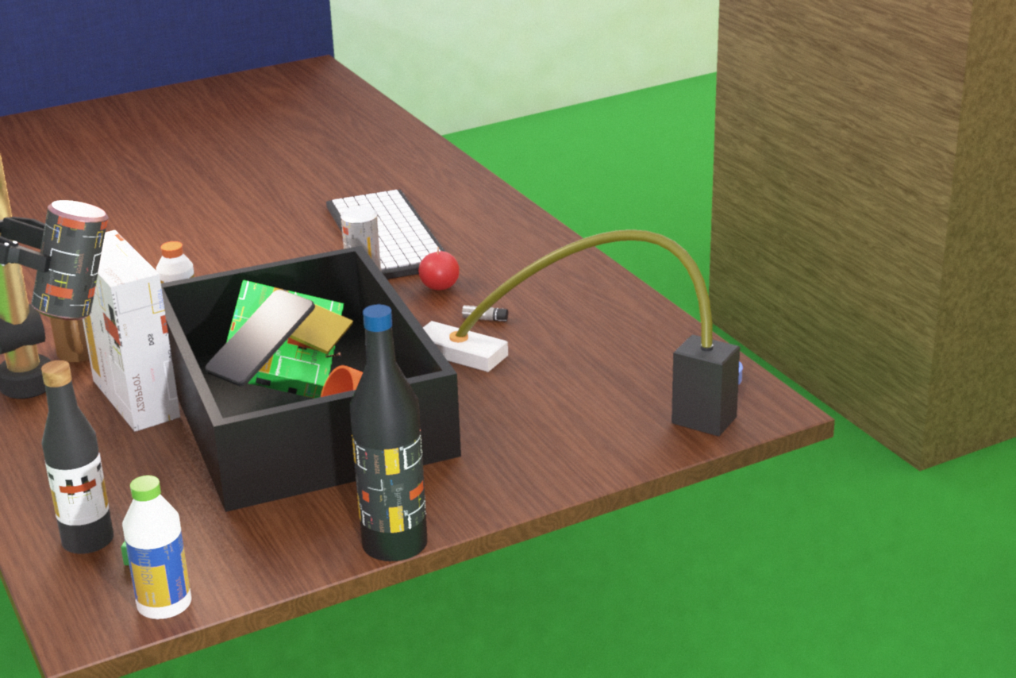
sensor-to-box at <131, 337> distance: 7 feet
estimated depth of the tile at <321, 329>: 7 feet
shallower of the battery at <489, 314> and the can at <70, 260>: the can
